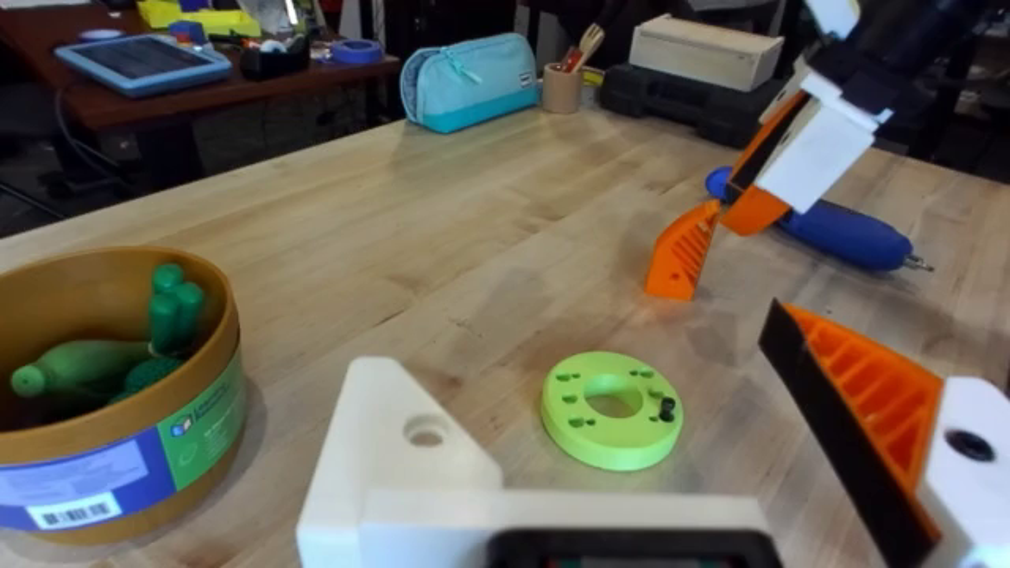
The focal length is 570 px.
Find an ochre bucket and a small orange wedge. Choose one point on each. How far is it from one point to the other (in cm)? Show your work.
Ochre bucket: pixel (158, 450), depth ≈ 26.5 cm
Small orange wedge: pixel (680, 259), depth ≈ 46.8 cm
Gap in the image plane ≈ 32.0 cm
Depth gap = 46.8 - 26.5 = 20.3 cm
Total distance = √(gap in the image plane² + depth gap²) = √(32.0² + 20.3²) = 37.9 cm
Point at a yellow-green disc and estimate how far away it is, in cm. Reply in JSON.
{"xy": [609, 412], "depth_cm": 36.9}
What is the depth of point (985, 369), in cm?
43.5
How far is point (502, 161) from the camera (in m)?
0.681
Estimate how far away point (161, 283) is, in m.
0.312
